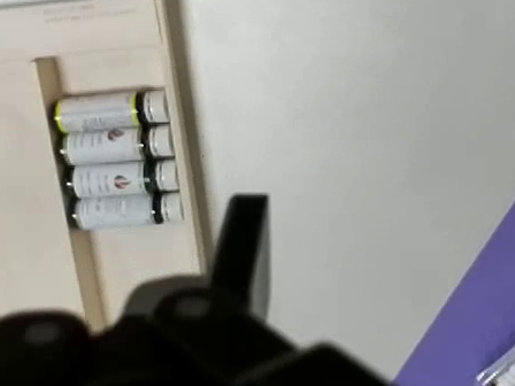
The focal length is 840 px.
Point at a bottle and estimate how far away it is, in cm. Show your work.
Pixel: (136, 109)
Edges: (53, 116), (166, 106)
Size in pixels = sqrt((166 - 53)^2 + (116 - 106)^2) = 113 px
Real size ≈ 7.8 cm
Depth = focal length * real size / size in pixels = 840 * 7.8 / 113 = 58.0 cm
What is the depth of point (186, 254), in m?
0.63
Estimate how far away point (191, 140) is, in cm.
60.1
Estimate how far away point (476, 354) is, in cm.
63.7
